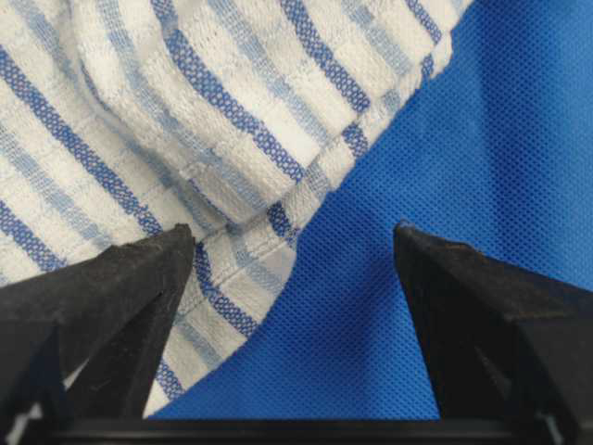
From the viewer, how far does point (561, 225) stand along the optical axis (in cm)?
17.5

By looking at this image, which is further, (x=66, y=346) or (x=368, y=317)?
(x=368, y=317)

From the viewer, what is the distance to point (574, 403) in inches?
3.24

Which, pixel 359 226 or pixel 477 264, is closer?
pixel 477 264

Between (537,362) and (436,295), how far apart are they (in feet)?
0.138

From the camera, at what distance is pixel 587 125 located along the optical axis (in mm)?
174

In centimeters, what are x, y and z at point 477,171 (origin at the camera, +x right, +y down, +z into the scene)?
(5.9, -1.4, 18.3)

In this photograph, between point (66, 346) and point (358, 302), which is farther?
point (358, 302)

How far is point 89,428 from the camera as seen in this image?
91 mm

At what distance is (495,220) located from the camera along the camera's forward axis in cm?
18.2

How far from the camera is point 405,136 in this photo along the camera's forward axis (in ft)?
0.606

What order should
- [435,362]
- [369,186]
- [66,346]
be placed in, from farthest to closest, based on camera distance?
1. [369,186]
2. [435,362]
3. [66,346]

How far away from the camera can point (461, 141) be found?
0.183 m

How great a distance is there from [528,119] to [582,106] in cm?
1.6

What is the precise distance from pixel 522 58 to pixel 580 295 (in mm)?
95

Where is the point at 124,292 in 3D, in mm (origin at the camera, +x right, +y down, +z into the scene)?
(-32, 15, 116)

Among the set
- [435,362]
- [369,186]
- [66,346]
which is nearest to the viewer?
[66,346]

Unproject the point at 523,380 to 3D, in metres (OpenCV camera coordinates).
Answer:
(0.036, 0.025, 0.089)

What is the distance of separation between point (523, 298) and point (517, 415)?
20 millimetres

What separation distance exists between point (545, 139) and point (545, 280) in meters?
0.075

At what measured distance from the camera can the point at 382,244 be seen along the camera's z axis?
18.6cm

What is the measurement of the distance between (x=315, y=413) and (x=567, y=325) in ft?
0.368

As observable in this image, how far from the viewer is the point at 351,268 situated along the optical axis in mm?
187
